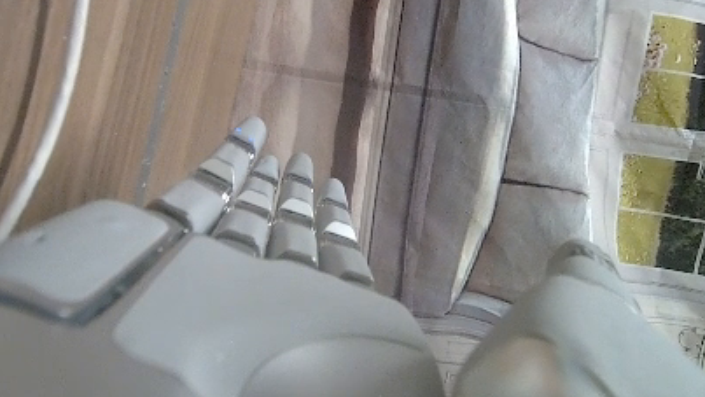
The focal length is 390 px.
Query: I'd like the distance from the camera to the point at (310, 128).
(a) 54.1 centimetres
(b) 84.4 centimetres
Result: a
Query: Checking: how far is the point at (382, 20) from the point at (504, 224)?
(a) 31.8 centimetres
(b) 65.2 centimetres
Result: a
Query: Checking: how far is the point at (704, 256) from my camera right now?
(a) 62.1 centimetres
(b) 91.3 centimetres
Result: a
